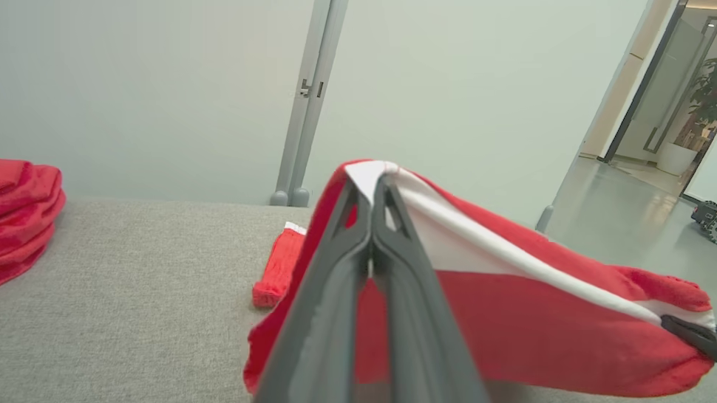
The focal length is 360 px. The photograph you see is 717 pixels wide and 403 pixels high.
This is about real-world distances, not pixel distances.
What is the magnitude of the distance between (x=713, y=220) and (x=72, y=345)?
3.253 meters

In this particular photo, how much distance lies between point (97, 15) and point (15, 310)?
492mm

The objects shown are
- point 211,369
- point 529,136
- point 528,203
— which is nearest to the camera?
point 211,369

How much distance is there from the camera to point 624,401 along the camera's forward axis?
0.342 metres

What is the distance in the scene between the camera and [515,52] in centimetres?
88.4

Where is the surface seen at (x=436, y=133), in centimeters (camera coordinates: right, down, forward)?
(20.1, -17.6, 91.3)

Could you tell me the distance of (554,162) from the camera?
1.152 metres

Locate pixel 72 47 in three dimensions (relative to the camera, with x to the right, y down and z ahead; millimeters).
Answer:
(-454, -242, 534)

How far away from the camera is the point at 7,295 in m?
0.255

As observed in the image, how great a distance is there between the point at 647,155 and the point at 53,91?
495.1 centimetres

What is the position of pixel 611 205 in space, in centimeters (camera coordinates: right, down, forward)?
(178.8, 2.9, 252.1)

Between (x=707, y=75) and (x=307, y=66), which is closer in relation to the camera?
(x=307, y=66)

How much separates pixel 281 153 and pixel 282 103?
10.7 centimetres

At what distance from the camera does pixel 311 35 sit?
0.669 m

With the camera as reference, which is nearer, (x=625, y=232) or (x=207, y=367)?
(x=207, y=367)

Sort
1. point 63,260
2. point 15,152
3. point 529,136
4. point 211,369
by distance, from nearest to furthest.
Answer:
point 211,369, point 63,260, point 15,152, point 529,136

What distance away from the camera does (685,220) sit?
264.9 cm

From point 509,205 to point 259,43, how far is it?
0.908 metres

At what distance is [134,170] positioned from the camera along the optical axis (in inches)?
26.21

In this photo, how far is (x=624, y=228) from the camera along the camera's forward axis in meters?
2.166

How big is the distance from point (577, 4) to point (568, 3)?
0.035m

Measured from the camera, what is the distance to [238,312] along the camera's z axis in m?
0.302

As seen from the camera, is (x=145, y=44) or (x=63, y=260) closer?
(x=63, y=260)
